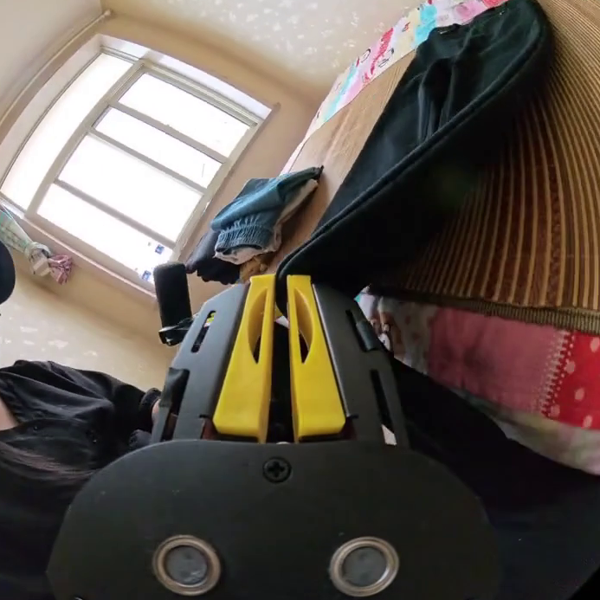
[INFO] the spot at x=235, y=371 depth (m): 0.07
[INFO] depth of the spot at x=193, y=211 (m): 1.63
[INFO] straight-line distance the spot at x=193, y=211 to the spot at x=444, y=93 (m): 1.74
